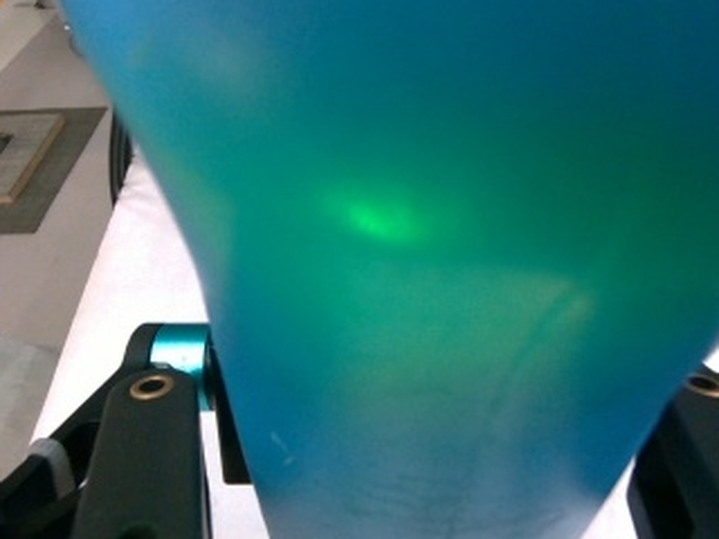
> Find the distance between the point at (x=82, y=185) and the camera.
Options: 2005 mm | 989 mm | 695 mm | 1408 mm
1408 mm
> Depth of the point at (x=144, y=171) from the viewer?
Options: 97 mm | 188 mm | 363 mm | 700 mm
363 mm
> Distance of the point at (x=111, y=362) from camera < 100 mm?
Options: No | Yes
No
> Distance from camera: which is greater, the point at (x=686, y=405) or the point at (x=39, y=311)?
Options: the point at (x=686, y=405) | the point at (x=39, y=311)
the point at (x=39, y=311)
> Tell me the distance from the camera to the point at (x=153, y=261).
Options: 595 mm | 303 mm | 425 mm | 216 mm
303 mm
